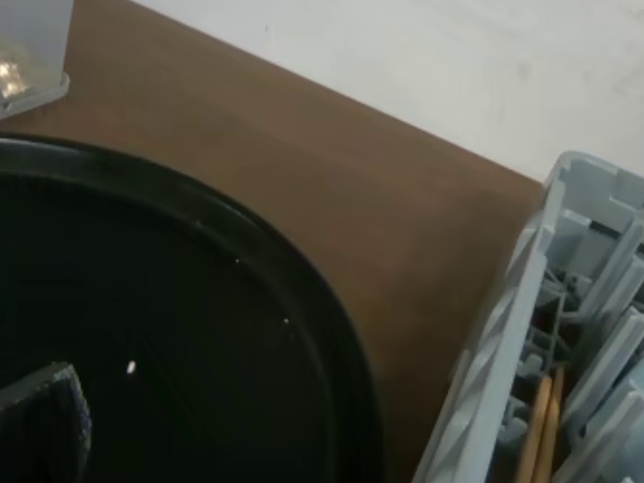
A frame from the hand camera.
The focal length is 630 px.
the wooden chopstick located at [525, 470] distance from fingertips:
227 mm
